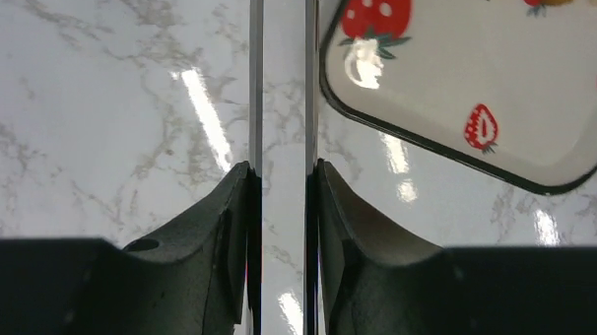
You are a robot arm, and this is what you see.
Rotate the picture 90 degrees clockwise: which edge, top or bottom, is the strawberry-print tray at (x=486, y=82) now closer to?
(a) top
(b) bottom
b
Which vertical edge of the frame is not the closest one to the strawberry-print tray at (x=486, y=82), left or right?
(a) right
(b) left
b
